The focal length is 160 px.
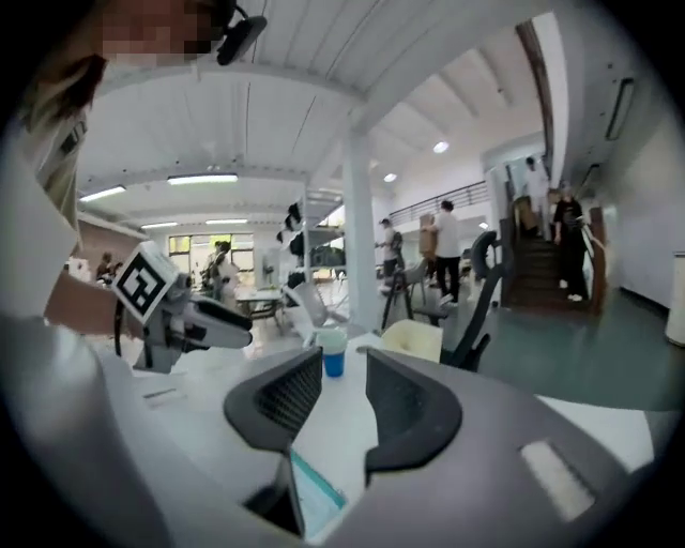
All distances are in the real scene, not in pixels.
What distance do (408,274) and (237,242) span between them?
4915 millimetres

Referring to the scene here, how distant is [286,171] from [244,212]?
196.8 cm

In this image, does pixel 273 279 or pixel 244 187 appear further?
pixel 273 279

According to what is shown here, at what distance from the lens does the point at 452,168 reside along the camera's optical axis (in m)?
4.24

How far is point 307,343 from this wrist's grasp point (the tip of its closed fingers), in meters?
1.24

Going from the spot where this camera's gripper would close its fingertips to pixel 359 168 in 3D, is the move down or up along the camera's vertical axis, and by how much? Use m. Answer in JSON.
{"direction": "up", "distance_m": 1.164}

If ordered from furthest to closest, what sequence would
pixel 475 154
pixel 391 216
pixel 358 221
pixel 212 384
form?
pixel 391 216, pixel 475 154, pixel 358 221, pixel 212 384

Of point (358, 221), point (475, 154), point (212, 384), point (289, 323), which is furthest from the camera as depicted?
point (475, 154)

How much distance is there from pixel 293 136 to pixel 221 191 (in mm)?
2242

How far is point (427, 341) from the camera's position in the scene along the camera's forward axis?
312mm

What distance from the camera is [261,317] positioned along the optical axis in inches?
96.10

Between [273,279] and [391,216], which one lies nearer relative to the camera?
[273,279]

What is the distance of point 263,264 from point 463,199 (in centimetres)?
644.5

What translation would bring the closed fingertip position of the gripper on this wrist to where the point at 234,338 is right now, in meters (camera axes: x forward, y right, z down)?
(0.078, -0.145, 0.041)

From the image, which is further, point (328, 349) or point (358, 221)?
point (358, 221)

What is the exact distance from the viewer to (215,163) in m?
1.94

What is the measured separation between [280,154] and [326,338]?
9.497ft

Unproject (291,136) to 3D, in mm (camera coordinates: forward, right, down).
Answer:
(1798, -756, -1870)

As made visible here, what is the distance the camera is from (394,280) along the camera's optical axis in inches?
63.05

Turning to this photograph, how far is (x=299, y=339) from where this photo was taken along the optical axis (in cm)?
215.4

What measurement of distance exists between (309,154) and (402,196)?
466.2 cm

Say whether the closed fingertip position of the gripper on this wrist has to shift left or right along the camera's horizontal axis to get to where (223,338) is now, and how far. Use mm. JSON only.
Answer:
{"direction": "left", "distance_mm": 156}

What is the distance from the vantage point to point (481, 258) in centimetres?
44.5

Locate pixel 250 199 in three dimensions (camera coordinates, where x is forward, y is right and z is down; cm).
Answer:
(351.9, -239.1, -178.2)

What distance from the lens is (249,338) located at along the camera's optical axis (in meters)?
0.20

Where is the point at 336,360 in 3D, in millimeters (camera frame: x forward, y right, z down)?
(344, -21, 210)

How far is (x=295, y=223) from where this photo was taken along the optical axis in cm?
192.1
